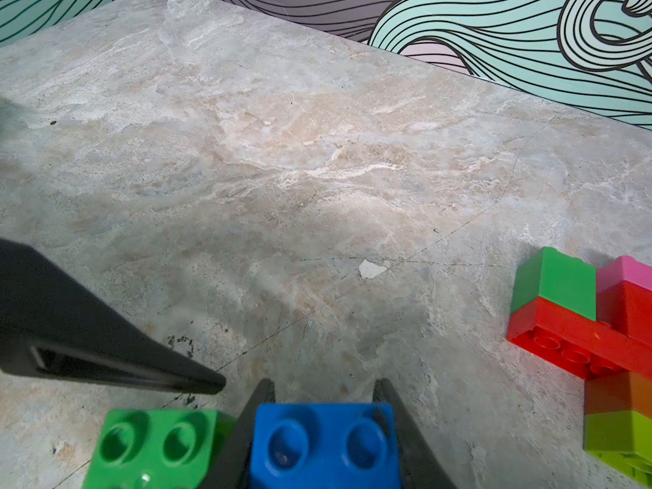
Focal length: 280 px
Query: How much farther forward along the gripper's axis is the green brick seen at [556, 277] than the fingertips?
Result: 3.5 in.
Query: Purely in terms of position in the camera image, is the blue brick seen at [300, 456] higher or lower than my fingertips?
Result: Lower.
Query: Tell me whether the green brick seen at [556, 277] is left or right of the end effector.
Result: Right.
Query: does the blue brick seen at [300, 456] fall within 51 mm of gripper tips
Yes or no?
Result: Yes.
